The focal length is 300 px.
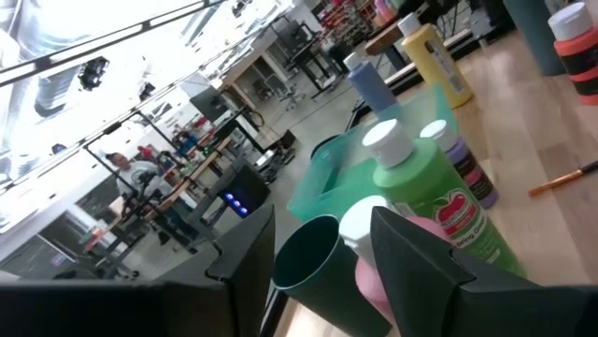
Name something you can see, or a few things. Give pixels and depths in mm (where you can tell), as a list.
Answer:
- pink bottle (375,280)
- green bottle (430,202): 191 mm

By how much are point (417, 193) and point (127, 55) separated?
4.447 m

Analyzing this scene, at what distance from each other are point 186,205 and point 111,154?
3.445 feet

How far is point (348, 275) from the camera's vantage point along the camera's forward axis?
24.2 centimetres

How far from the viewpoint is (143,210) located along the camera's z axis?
298.2 cm

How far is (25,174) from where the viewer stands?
325.6 centimetres

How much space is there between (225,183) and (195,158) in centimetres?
41.0

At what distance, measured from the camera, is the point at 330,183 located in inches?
22.96

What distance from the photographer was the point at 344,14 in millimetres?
4466

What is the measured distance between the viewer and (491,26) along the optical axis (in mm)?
587

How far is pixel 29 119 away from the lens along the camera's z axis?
3.177 m

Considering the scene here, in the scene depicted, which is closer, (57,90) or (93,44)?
(93,44)

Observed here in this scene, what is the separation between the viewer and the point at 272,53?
4.835 metres

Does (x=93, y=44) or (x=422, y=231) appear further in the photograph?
(x=93, y=44)

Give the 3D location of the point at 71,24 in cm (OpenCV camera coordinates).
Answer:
(-202.7, -129.4, 263.9)

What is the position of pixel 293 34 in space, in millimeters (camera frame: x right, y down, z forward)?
(-116, -2147, 4714)

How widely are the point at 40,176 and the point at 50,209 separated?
382 millimetres
